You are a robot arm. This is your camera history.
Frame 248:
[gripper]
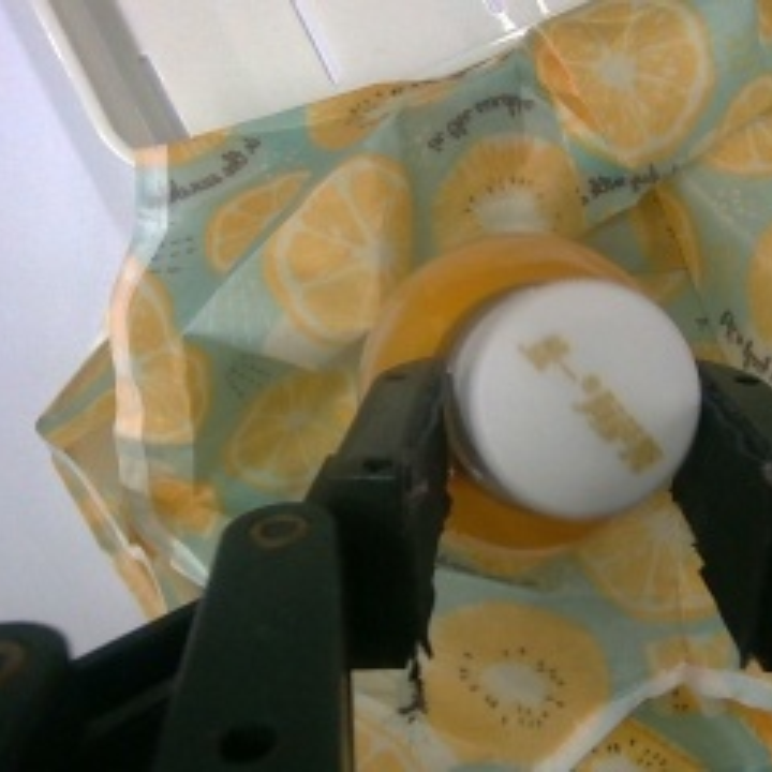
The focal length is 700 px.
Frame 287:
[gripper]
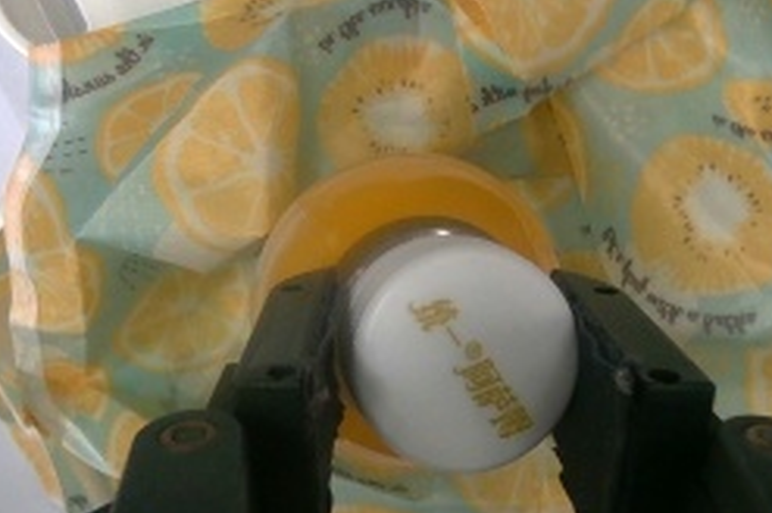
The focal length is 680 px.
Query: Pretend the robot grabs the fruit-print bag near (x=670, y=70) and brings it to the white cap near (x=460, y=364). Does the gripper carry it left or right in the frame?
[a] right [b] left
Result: b
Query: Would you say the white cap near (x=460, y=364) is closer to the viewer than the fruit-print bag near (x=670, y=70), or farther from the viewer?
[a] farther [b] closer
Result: b
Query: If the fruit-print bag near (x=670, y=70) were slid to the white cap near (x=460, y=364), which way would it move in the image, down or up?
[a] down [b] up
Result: a
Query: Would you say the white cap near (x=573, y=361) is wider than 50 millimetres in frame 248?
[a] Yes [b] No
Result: b
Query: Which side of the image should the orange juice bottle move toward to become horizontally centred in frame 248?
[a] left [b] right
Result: a
